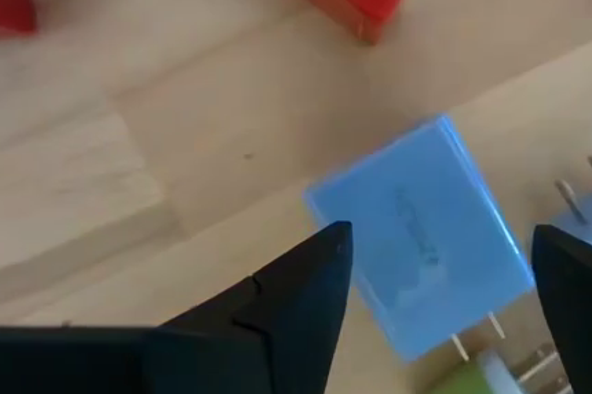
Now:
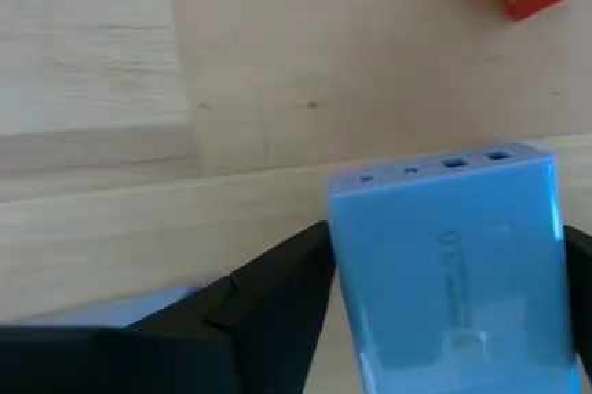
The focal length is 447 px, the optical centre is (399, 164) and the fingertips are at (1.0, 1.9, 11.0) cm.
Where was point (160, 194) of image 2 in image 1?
[162, 259]
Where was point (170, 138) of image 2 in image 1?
[155, 215]
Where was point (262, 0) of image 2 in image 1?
[188, 95]
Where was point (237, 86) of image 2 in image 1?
[191, 161]
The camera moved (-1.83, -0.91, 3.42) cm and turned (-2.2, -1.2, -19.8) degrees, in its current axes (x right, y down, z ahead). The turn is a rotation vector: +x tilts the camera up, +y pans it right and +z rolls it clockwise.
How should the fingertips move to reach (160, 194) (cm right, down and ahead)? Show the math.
Same point in image 1: (162, 259)
Lens distortion: small
Corrected for the turn = (162, 259) rotated by (2.2, 1.2, 19.8) degrees = (160, 158)
Parallax in y = 158 - 194 = -36 px
Pixels from centre = 158 - 164 = -6 px
Depth = (focal length · move down - pixels from centre · move ahead) / parallax = (447 · (-0.91) - (-6) · 3.42) / (-36) = (-406.77 - (-20.52)) / (-36) = -386.25 / (-36) = 10.7 cm
Right of the camera = (x - centre x) · depth / focal length = (160 - 399) · 10.7 / 447 = -5.7 cm
Down from the camera = (y - centre y) · depth / focal length = (194 - 164) · 10.7 / 447 = 0.7 cm
From the fingertips = (right, down, depth) - fingertips = (-5.7, 0.7, 10.7) - (1.0, 1.9, 11.0) = (-6.7, -1.2, -0.3) cm
Between the fingers? no
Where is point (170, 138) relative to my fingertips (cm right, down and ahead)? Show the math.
Same point in image 1: (155, 215)
Lens distortion: small
Corrected for the turn = (155, 215) rotated by (2.2, 1.2, 19.8) degrees = (167, 115)
Parallax in y = 115 - 138 = -23 px
Pixels from centre = 115 - 164 = -49 px
Depth = (focal length · move down - pixels from centre · move ahead) / parallax = (447 · (-0.91) - (-49) · 3.42) / (-23) = (-406.77 - (-167.58)) / (-23) = -239.19 / (-23) = 10.4 cm
Right of the camera = (x - centre x) · depth / focal length = (170 - 399) · 10.4 / 447 = -5.3 cm
Down from the camera = (y - centre y) · depth / focal length = (138 - 164) · 10.4 / 447 = -0.6 cm
From the fingertips = (right, down, depth) - fingertips = (-5.3, -0.6, 10.4) - (1.0, 1.9, 11.0) = (-6.3, -2.5, -0.6) cm
Between the fingers? no
